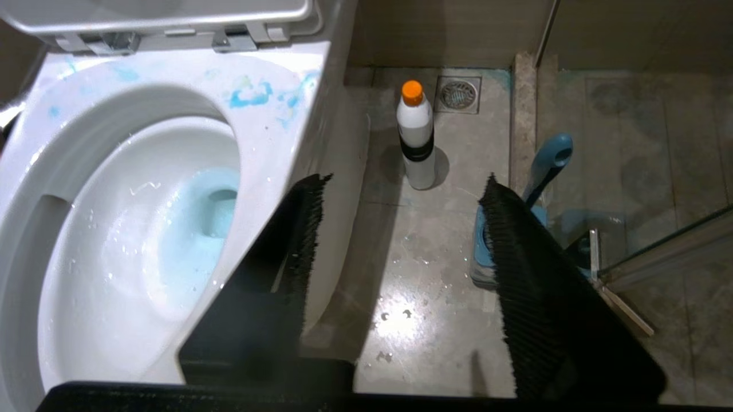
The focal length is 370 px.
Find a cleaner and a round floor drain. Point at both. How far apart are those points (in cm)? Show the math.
Cleaner: pixel (413, 107), depth ≈ 57.4 cm
Round floor drain: pixel (456, 92), depth ≈ 91.0 cm
Offset in the image plane ≈ 19.6 cm
Depth offset = 91.0 - 57.4 = 33.6 cm
Total distance = √(offset in the image plane² + depth offset²) = √(19.6² + 33.6²) = 38.9 cm
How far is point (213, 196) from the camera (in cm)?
59.0
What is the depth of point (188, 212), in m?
0.58
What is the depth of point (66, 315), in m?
0.46
